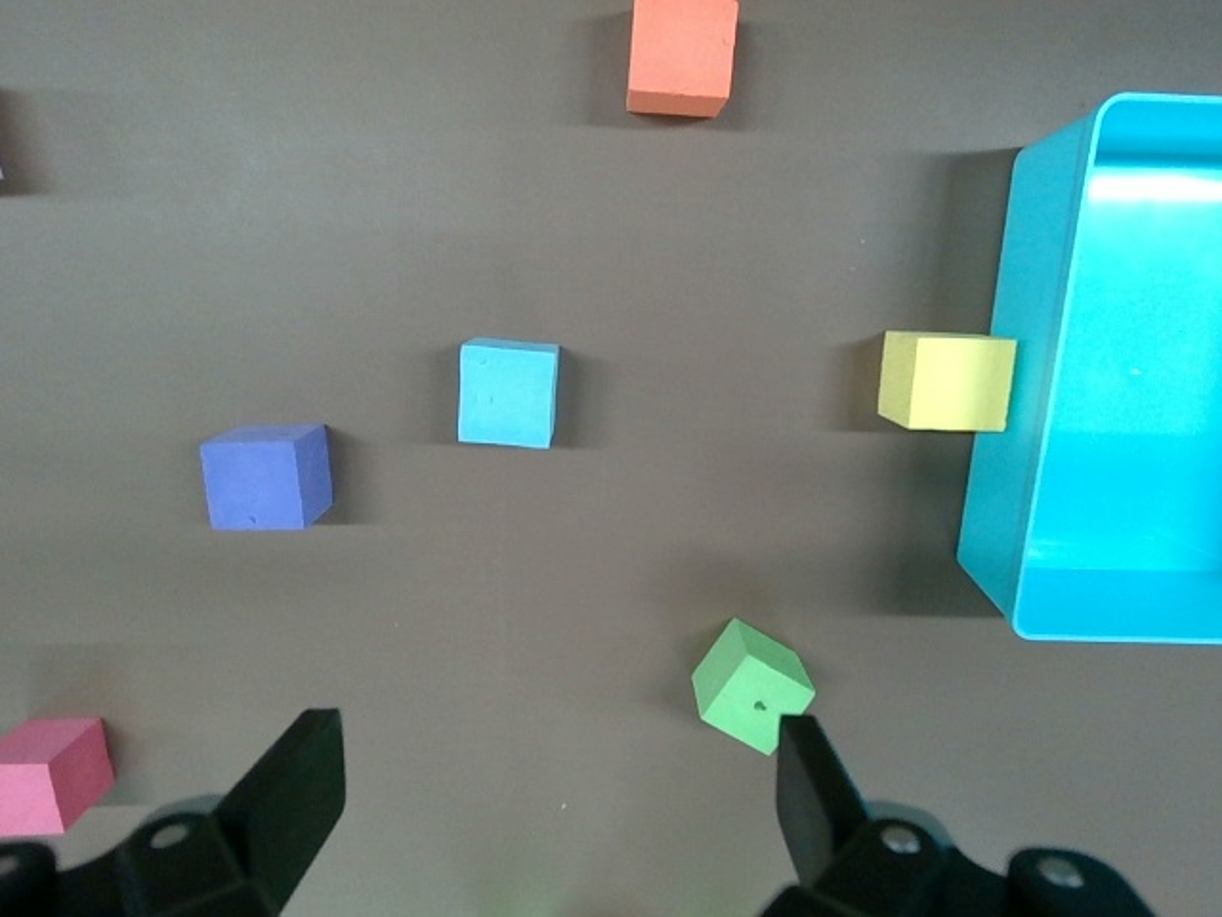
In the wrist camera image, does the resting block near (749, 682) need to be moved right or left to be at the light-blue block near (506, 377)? Left
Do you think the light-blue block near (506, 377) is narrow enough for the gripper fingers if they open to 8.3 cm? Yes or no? Yes
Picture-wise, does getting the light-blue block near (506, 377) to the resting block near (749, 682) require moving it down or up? Down
